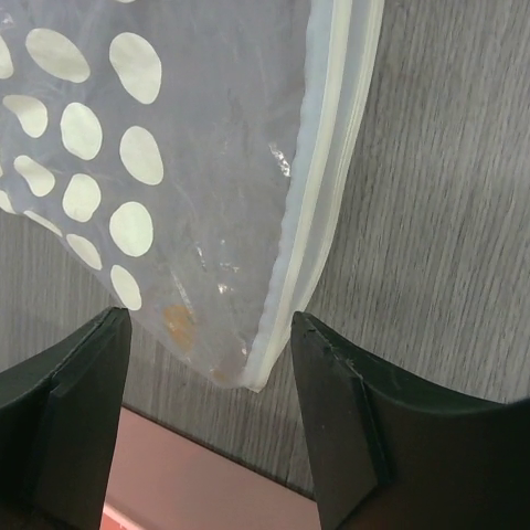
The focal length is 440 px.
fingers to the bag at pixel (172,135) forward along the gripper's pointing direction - 0.12m.
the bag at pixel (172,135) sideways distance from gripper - 0.02m left.
